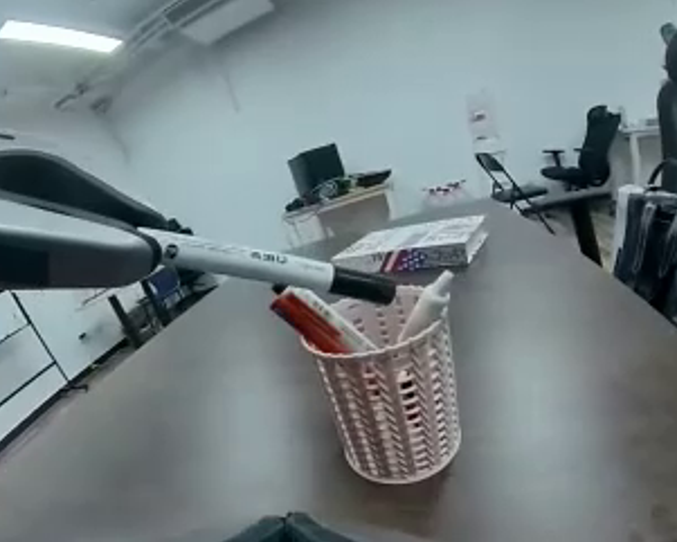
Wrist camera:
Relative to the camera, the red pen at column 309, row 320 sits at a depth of 0.194m.
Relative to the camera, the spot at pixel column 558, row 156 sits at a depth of 3.303m.
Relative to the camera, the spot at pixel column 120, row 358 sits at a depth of 3.074m.
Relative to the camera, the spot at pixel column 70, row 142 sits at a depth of 3.354m.
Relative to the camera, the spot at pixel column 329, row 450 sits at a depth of 0.233m.
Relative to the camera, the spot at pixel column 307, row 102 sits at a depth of 3.643m.
